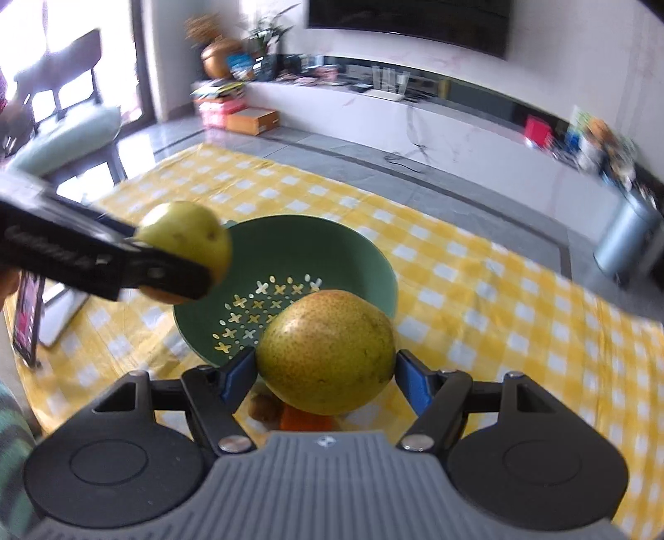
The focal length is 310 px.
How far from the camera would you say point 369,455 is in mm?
53

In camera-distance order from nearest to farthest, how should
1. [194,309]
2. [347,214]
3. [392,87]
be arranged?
[194,309] < [347,214] < [392,87]

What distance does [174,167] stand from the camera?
605mm

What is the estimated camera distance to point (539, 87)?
1.09m

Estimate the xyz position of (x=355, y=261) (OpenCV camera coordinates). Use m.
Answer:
(0.030, -0.019, 0.323)

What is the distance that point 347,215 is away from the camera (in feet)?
1.55

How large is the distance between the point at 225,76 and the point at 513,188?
205.6 cm

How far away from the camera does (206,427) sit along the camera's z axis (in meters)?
0.06

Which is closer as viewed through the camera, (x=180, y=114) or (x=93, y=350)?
(x=93, y=350)

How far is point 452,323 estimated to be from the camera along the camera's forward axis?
1.106 feet

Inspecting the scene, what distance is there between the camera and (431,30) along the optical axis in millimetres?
1159

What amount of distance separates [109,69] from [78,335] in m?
2.67

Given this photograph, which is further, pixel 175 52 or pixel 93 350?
pixel 175 52

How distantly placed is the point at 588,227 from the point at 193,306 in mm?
1737

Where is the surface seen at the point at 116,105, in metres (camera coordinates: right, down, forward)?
(-0.755, -0.626, 0.792)

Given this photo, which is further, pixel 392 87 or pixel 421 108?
pixel 392 87

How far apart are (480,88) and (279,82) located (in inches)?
48.82

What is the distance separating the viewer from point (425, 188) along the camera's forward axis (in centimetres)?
136.5

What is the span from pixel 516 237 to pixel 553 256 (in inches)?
7.72

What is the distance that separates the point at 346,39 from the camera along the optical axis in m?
1.49

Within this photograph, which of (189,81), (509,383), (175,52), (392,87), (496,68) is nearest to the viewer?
(509,383)

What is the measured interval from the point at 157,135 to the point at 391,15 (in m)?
1.86

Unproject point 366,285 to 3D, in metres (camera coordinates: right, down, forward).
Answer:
(0.040, 0.006, 0.315)
